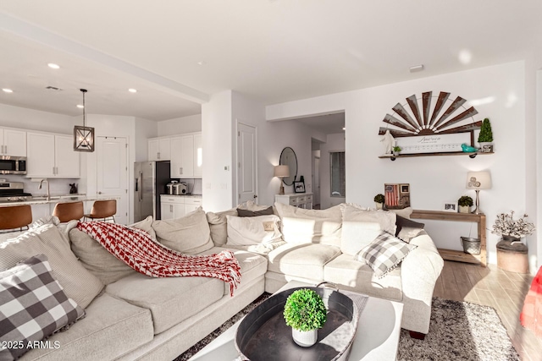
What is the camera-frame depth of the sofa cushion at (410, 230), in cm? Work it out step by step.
Edge pixels: (396, 221), (423, 230)
Actual size across the view ≈ 27.4 cm
Size in pixels = √((423 − 396)² + (230 − 221)²) = 28 px
Focal length ≈ 280 px
Distance from the camera = focal length × actual size ÷ size in pixels = 280 × 27.4 ÷ 28 = 274.0 cm
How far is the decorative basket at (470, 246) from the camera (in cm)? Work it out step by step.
Edge pixels: (461, 244), (480, 244)
Actual size across the view ≈ 26.4 cm
Size in pixels = 480 − 461 = 19 px
Distance from the camera = focal length × actual size ÷ size in pixels = 280 × 26.4 ÷ 19 = 389.1 cm
